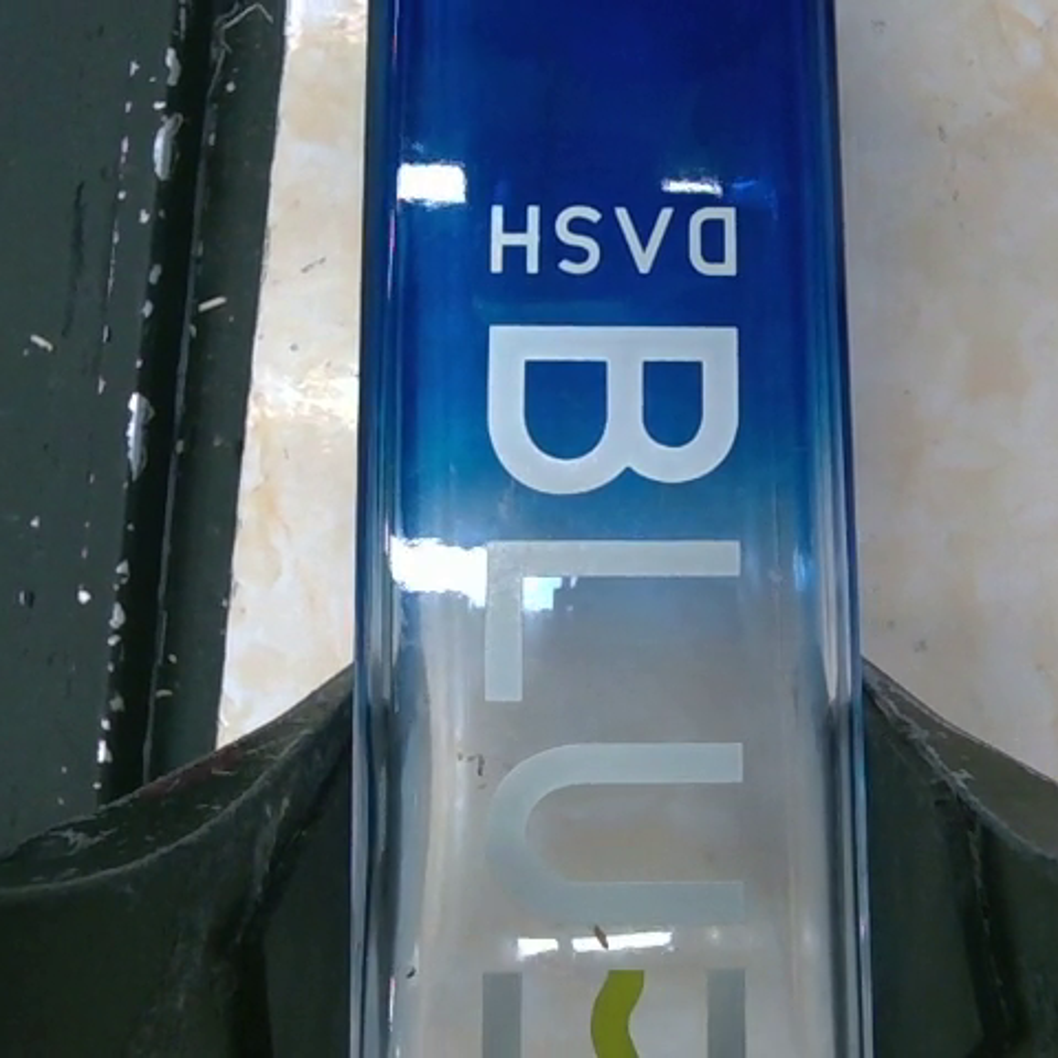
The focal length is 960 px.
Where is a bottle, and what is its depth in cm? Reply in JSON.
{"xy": [607, 854], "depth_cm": 10.7}
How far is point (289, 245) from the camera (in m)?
0.212
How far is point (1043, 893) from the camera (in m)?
0.067
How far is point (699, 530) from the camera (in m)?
0.110
